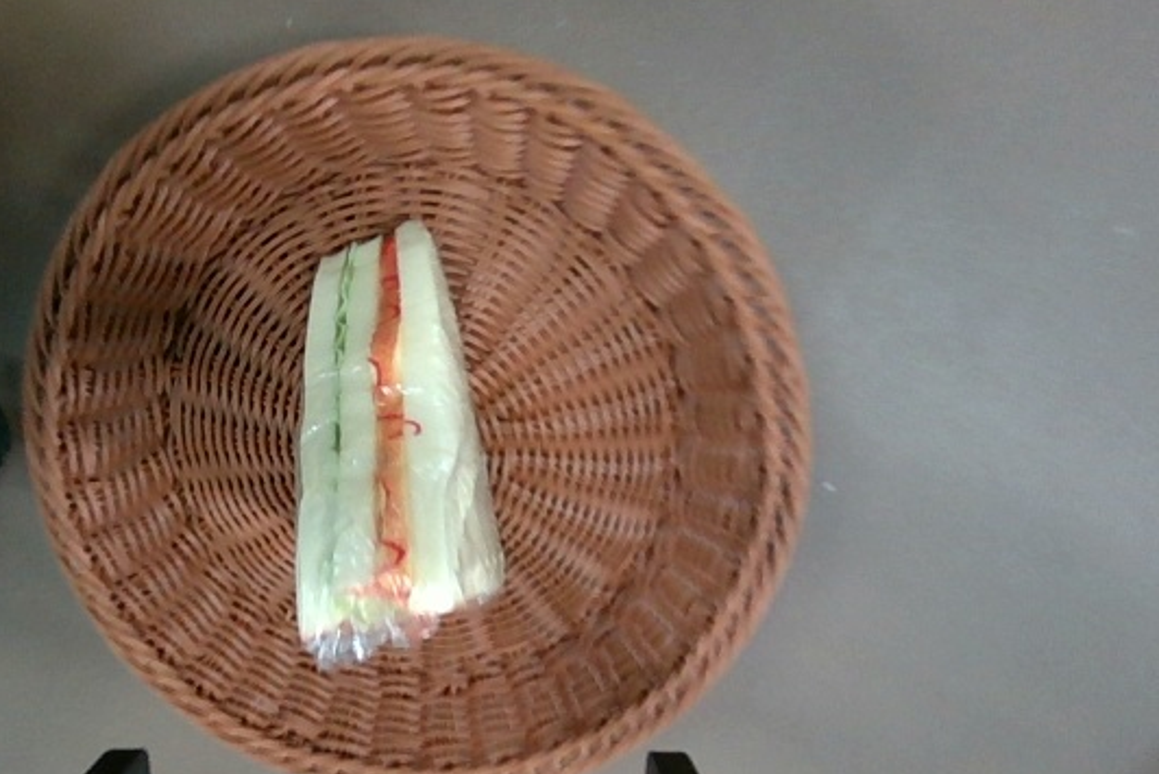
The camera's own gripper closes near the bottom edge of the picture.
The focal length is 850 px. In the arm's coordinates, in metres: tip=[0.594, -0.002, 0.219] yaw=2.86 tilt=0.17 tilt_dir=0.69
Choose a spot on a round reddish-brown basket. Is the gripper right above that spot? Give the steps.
Round reddish-brown basket: pixel (632, 360)
Where the gripper would land: (455, 571)
Offset right in the image ≈ 0.060 m
Offset up in the image ≈ 0.048 m
Image right, in the arm's axes = (cos(yaw), sin(yaw)) = (cos(2.86), sin(2.86)) = (-0.961, 0.278)
Image up, in the arm's axes = (-sin(yaw), cos(yaw)) = (-0.278, -0.961)
Move = offset right × image right + offset up × image up = 0.060 × (-0.961, 0.278) + 0.048 × (-0.278, -0.961) = (-0.071, -0.029) m
Goal = tip + move = (0.594, -0.002) + (-0.071, -0.029) = (0.523, -0.031) m
Distance to move = √((-0.071)² + (-0.029)²) = 0.077 m
Lined up (within 0.02 m)? 0.077 ≥ 0.02, so no
